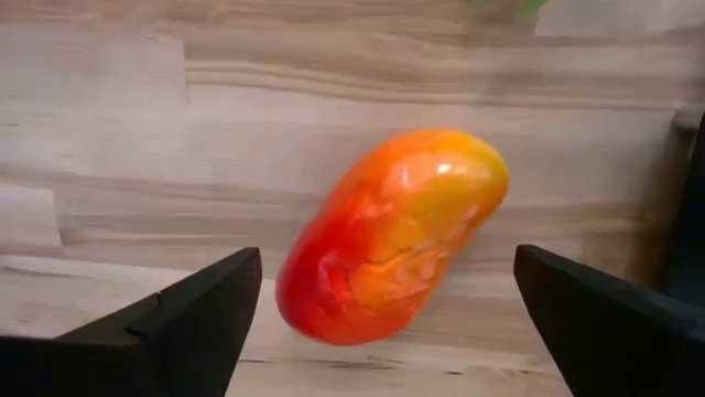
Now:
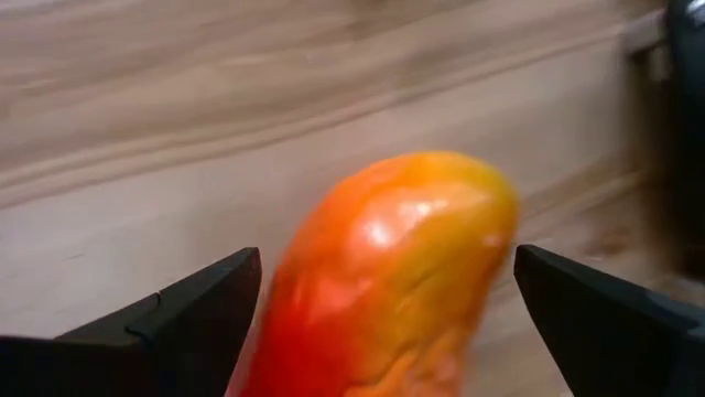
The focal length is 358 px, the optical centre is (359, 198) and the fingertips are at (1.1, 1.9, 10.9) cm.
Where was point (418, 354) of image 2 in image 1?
[411, 256]
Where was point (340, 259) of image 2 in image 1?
[378, 187]
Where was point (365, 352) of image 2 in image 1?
[379, 245]
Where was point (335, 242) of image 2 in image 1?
[378, 175]
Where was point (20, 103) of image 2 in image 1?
[232, 20]
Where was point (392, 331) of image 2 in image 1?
[398, 238]
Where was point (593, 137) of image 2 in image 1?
[616, 182]
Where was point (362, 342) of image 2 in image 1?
[379, 240]
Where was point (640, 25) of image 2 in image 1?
[698, 109]
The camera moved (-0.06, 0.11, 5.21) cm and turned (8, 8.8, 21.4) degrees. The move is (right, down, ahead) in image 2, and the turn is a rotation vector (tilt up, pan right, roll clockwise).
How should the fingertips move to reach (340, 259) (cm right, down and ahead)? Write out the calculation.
In image 1: (378, 187)
Lens distortion: small
With the camera's turn undone = (378, 187) rotated by (-8, -8.8, -21.4) degrees = (328, 240)
Disparity in y = 240 − 259 = -19 px
Pixels from centre = 240 − 198 = 42 px
Depth = (focal length × move down − pixels from centre × move ahead) / disparity = (358 × 0.11 − 42 × 5.21) / (-19) = (39.38 − 218.82) / (-19) = -179.44 / (-19) = 9.4 cm
Right of the camera = (x − centre x) × depth / focal length = (340 − 359) × 9.4 / 358 = -0.5 cm
Down from the camera = (y − centre y) × depth / focal length = (259 − 198) × 9.4 / 358 = 1.6 cm
From the fingertips = (right, down, depth) − fingertips = (-0.5, 1.6, 9.4) − (1.1, 1.9, 10.9) = (-1.6, -0.3, -1.5) cm
Would closing now pinch that exact spot? yes
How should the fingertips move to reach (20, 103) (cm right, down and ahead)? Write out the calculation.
In image 1: (232, 20)
Lens distortion: small
With the camera's turn undone = (232, 20) rotated by (-8, -8.8, -21.4) degrees = (125, 135)
Disparity in x = 125 − 20 = 105 px
Pixels from centre = 125 − 359 = -234 px
Depth = (focal length × move right − pixels from centre × move ahead) / disparity = (358 × (-0.06) − (-234) × 5.21) / 105 = (-21.48 − (-1219.14)) / 105 = 1197.66 / 105 = 11.4 cm
Right of the camera = (x − centre x) × depth / focal length = (20 − 359) × 11.4 / 358 = -10.8 cm
Down from the camera = (y − centre y) × depth / focal length = (103 − 198) × 11.4 / 358 = -3.0 cm
From the fingertips = (right, down, depth) − fingertips = (-10.8, -3.0, 11.4) − (1.1, 1.9, 10.9) = (-11.9, -4.9, 0.5) cm
Would closing now pinch that exact spot? no
